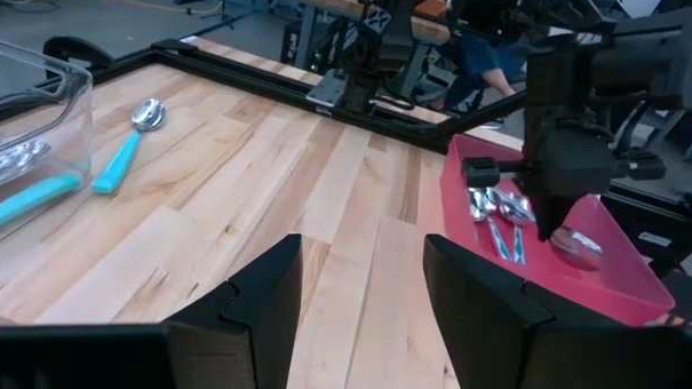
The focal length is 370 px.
does the tool need to go right to center on the teal-striped handle at 53,187
Answer:
No.
If the end effector travels 48 cm straight along where it's pointed, does it stop short of the teal-striped handle at 53,187?
Answer:
No.
